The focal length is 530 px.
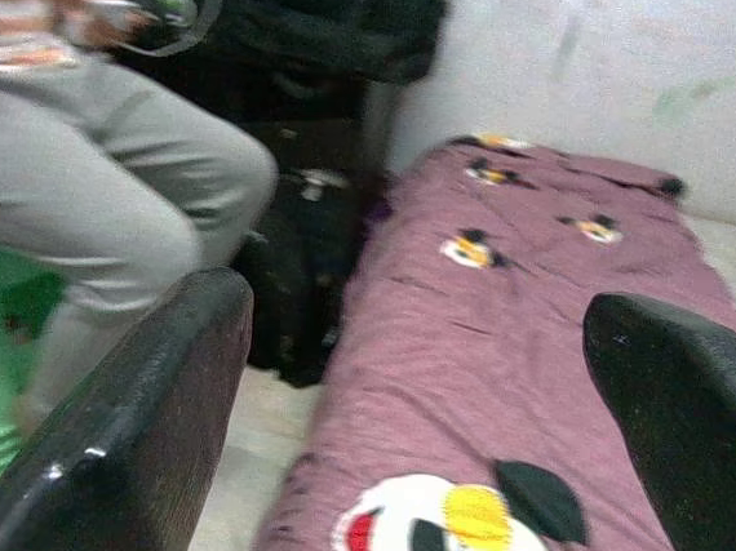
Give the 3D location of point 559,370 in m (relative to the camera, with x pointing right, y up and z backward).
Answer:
(0.252, -0.126, -0.683)

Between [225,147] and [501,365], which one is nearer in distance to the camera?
[501,365]

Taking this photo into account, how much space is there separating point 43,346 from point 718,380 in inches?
32.55

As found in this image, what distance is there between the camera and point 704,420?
6.5 centimetres

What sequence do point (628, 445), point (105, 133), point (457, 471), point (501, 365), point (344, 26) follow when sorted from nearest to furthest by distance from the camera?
point (628, 445)
point (457, 471)
point (501, 365)
point (105, 133)
point (344, 26)

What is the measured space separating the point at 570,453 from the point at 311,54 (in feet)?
2.777

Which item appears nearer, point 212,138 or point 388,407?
point 388,407

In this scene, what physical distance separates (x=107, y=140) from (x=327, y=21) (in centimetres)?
46.7

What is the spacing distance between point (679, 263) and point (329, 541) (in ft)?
2.899

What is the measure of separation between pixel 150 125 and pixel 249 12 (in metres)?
0.365

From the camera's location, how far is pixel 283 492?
1.811ft

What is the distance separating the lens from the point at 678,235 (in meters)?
1.125

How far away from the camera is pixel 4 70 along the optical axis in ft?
2.251

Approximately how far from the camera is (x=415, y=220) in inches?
41.09

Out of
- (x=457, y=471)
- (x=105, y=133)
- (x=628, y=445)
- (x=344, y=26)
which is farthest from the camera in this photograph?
(x=344, y=26)

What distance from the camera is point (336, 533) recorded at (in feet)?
1.510

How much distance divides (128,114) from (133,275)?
1.017 ft

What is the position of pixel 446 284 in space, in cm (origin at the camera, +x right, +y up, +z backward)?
(12.6, -1.5, -84.6)

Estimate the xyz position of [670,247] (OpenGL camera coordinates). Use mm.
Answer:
(627, 59, -1065)

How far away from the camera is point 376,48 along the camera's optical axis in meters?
1.005

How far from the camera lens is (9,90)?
0.688 meters

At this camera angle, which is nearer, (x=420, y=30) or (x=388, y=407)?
(x=388, y=407)

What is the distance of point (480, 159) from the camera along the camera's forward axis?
1.305 metres
